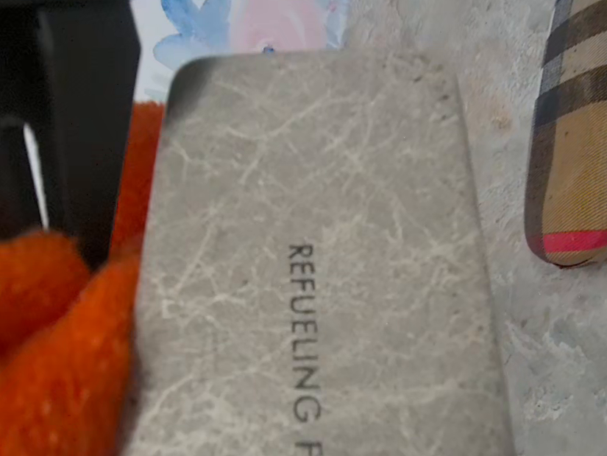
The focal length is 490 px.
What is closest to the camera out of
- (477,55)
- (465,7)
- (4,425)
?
(4,425)

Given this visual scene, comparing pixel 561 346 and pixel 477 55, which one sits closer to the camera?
pixel 561 346

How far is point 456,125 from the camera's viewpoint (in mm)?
117

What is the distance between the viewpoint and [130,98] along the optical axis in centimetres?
10.2

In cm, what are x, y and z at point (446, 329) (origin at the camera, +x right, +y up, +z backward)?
(2.7, -1.8, -9.0)

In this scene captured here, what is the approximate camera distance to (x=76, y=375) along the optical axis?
2.92 inches

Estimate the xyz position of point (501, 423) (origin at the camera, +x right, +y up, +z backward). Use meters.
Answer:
(0.034, -0.032, -0.080)

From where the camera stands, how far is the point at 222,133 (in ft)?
0.384

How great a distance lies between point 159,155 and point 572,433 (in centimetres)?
26.2

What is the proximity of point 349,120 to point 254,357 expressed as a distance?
0.057m

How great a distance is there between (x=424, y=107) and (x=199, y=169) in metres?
0.054

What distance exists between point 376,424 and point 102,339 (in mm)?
48

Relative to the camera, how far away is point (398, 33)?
54.8 centimetres

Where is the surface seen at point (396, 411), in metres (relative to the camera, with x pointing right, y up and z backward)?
(0.016, -0.030, -0.082)

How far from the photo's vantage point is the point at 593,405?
9.89 inches

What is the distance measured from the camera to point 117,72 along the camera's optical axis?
0.099 m

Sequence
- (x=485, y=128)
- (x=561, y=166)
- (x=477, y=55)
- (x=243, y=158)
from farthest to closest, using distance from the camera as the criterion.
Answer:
(x=477, y=55)
(x=485, y=128)
(x=561, y=166)
(x=243, y=158)

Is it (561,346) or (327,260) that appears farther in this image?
(561,346)

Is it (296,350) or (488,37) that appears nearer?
(296,350)

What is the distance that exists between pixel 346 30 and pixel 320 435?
0.661m

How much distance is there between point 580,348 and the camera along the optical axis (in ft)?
0.875

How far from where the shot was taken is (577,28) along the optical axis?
0.274 metres
